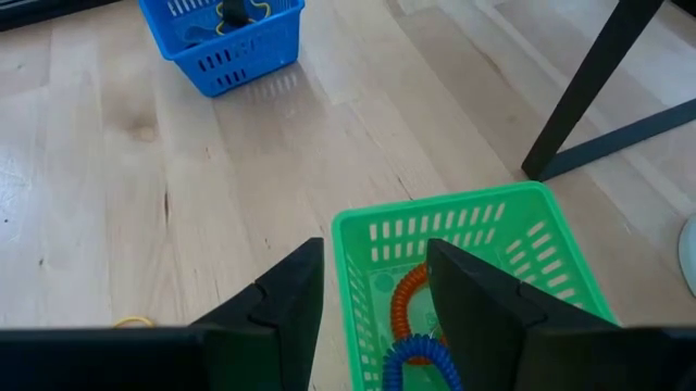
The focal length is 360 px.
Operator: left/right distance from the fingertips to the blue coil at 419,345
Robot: 2.5 centimeters right
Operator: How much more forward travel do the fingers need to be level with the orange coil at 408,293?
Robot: about 7.6 centimeters
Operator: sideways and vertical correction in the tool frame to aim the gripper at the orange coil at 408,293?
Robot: 2.5 centimeters right, 7.1 centimeters down
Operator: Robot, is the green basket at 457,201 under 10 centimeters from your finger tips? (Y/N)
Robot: Y
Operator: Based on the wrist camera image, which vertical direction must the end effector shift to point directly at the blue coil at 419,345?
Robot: down
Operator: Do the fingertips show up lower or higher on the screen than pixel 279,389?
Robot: higher
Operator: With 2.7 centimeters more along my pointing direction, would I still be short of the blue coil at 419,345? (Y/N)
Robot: Y
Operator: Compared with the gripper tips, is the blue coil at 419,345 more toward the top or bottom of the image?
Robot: bottom
